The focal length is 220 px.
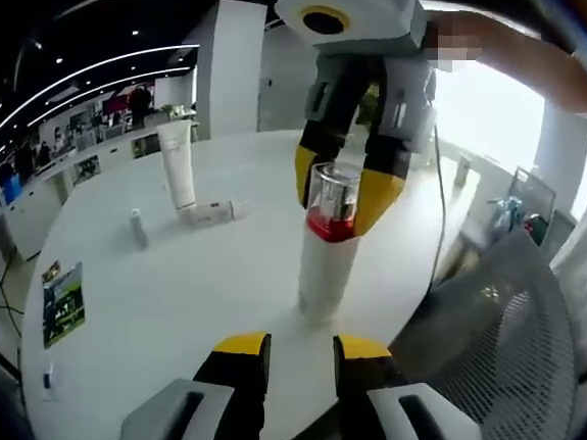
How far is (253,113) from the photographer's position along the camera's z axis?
2.641m

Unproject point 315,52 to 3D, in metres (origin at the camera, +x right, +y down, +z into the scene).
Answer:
(0.263, -2.276, 2.261)

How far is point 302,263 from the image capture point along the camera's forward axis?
0.190 m

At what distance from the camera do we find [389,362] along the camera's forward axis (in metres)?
0.068

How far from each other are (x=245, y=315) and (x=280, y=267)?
3.50 inches

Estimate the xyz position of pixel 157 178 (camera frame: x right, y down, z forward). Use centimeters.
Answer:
(-43.7, -14.3, 59.0)

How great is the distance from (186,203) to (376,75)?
36.0cm

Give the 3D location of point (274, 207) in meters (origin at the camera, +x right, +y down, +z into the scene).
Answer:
(-0.039, -0.025, 0.436)

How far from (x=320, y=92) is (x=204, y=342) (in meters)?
0.260

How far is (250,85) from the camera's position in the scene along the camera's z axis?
2.379 m

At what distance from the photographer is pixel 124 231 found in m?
0.348

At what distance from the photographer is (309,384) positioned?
0.159 m

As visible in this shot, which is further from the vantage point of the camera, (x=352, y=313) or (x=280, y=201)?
(x=280, y=201)

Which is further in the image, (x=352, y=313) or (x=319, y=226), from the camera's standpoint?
(x=352, y=313)

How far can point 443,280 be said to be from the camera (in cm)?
27.0

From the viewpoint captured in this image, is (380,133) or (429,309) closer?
(380,133)

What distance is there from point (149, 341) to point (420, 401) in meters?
0.259

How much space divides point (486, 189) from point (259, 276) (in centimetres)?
210.8

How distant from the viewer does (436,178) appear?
0.749 m

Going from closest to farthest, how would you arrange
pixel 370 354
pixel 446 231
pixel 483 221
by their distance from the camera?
pixel 370 354 → pixel 446 231 → pixel 483 221

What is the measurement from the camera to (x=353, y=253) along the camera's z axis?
17.0 centimetres

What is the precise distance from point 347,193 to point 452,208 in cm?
56.4

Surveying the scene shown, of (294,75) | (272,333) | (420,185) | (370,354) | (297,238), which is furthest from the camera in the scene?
(294,75)
